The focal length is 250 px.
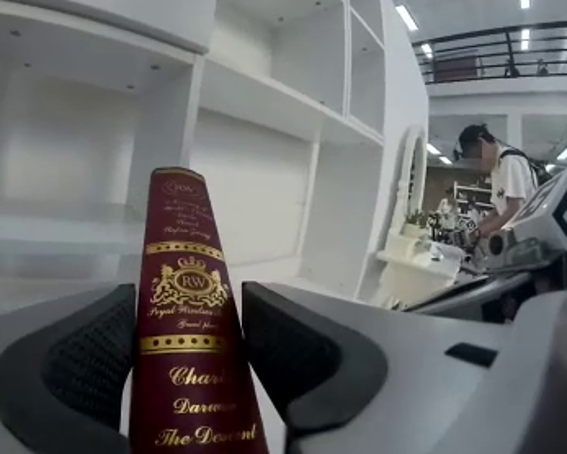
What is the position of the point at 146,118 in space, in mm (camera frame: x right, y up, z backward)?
(-230, 185, -350)

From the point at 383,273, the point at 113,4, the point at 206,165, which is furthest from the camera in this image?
the point at 383,273

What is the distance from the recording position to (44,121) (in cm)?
27.0

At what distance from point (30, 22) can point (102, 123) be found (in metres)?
0.279

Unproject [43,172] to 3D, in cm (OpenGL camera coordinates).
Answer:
(-42.5, 7.7, -29.8)

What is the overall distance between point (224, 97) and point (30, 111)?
383mm

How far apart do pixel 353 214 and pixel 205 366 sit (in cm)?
83.9

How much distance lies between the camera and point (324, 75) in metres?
0.566

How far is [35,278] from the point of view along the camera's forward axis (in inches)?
13.57

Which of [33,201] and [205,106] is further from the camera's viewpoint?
[205,106]

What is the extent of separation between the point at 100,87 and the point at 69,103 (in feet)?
0.230

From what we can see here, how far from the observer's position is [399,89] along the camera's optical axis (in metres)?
1.513

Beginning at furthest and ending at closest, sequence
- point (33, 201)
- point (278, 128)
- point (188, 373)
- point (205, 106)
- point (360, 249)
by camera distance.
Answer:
1. point (360, 249)
2. point (278, 128)
3. point (205, 106)
4. point (33, 201)
5. point (188, 373)

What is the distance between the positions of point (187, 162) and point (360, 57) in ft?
2.648

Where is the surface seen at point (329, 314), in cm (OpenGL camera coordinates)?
(1.4, -2.6, -8.0)

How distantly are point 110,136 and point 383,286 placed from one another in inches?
64.12

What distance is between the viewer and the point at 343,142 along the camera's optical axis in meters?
0.839

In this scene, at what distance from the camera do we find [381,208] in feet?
5.069

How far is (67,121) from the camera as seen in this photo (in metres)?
0.303

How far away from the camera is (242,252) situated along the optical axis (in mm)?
780

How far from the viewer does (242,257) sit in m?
0.788

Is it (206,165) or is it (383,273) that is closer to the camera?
(206,165)

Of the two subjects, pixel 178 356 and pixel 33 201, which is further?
pixel 33 201
